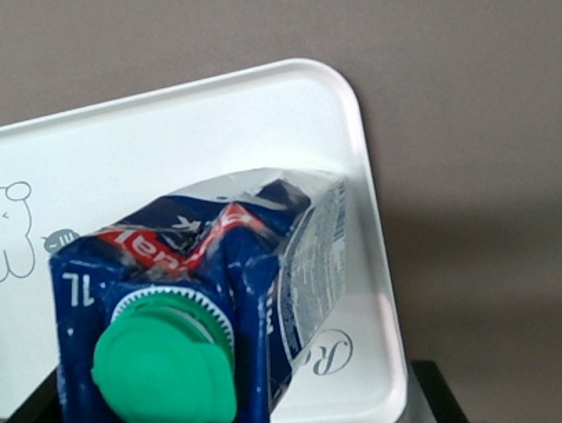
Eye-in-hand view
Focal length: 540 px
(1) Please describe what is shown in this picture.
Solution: The picture shows a crumpled, mostly blue carton with a green cap on a white tray with printed drawings, set against a plain greyish-brown surface.
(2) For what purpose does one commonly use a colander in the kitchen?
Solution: A colander is commonly used to drain water from foods such as pasta or washed vegetables.
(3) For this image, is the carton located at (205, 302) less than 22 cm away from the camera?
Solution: yes
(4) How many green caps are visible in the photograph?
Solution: There is one green cap visible.
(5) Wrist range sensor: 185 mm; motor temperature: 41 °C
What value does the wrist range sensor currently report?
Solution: 185 mm
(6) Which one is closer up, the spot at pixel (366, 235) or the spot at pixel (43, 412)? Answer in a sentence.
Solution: Comparing how far the spot at pixel (366, 235) and the spot at pixel (43, 412) are from the camera, the nearer is the spot at pixel (43, 412).
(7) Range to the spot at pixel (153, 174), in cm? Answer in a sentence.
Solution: From where the picture was taken, the spot at pixel (153, 174) is about 32.4 cm away.
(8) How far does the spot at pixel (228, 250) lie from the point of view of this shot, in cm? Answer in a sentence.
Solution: The distance between the camera and the spot at pixel (228, 250) comes out to 11.5 cm.
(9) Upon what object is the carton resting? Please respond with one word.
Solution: Tray
